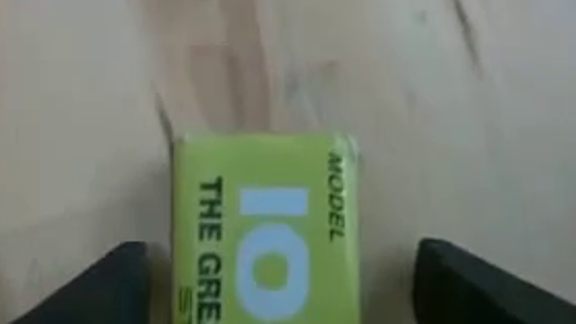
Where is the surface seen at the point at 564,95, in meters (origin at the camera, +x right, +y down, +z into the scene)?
(0.048, -0.011, 0.120)

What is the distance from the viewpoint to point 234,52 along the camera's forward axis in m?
0.119

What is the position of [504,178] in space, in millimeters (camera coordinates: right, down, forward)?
(36, 3, 117)

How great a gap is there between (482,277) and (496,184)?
28mm

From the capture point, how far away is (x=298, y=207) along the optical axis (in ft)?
0.327

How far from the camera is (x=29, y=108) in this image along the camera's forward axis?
116 mm

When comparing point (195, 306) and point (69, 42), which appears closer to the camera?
point (195, 306)

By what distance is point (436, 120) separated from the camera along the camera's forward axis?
0.387 ft

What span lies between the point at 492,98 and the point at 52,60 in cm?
7.8

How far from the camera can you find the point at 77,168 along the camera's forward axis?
114 mm

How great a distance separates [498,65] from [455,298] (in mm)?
46

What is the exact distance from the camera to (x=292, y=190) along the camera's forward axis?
0.329 feet

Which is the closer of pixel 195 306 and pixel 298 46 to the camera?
pixel 195 306

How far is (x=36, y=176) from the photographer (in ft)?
0.372

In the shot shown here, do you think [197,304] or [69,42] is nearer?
[197,304]

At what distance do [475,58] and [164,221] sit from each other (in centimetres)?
6.1

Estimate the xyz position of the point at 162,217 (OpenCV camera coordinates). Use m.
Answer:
(-0.022, 0.009, 0.113)

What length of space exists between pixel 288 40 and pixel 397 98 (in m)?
0.022

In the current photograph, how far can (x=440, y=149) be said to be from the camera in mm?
117

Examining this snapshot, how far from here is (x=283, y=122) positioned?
0.117 m

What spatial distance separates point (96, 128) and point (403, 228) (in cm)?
5.6
